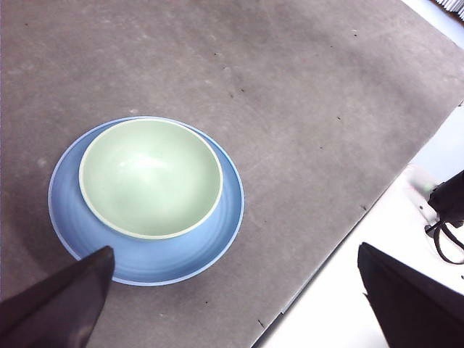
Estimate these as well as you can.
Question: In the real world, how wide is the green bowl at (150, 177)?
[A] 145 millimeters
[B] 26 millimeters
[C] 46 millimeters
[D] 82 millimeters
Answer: A

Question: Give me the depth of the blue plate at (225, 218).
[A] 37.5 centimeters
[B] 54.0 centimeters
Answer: A

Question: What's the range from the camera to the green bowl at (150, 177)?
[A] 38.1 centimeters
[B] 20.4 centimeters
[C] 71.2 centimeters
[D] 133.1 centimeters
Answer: A

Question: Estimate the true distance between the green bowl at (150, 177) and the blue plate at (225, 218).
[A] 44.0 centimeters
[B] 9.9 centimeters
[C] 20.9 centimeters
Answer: B

